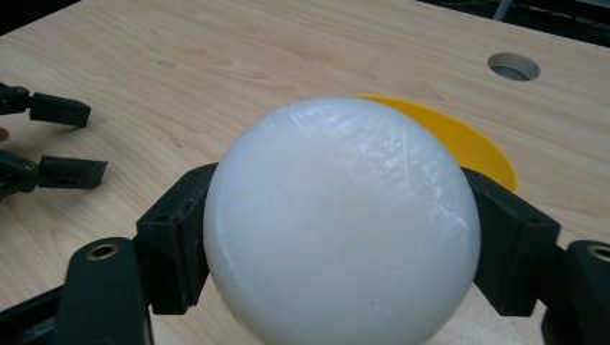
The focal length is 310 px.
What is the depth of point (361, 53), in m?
0.344
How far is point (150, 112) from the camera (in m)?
0.297
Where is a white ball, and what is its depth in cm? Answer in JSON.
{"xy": [341, 239], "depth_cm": 6.6}
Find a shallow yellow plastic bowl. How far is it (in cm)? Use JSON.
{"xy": [475, 151], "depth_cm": 19.5}
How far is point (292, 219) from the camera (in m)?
0.067
